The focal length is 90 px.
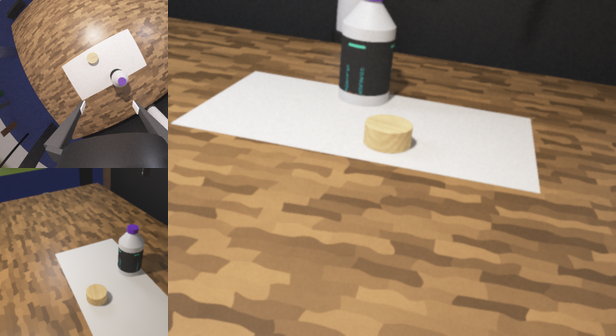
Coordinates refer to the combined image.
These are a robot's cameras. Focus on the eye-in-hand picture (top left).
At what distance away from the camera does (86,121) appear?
1.778 feet

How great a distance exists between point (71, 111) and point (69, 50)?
361 millimetres

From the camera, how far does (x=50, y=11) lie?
1.376 ft

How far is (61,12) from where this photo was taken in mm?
408

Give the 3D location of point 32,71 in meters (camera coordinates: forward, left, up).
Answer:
(0.541, 0.355, 0.080)

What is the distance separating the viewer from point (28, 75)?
559mm

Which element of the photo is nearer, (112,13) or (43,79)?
(112,13)

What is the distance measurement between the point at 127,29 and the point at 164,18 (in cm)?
29.3

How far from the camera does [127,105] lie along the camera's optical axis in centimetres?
45.9

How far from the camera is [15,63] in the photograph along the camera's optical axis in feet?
4.991

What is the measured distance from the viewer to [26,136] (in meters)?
1.916

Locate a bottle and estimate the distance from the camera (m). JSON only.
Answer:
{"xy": [118, 75], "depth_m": 0.315}

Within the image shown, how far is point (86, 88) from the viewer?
1.590 ft

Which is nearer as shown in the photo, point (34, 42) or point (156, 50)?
point (156, 50)

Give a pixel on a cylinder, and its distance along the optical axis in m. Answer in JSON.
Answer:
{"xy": [92, 58], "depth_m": 0.413}

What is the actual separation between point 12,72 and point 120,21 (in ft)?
7.309

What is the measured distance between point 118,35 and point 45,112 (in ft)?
5.721

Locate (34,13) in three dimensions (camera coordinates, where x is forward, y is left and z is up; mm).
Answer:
(442, 391, 485)
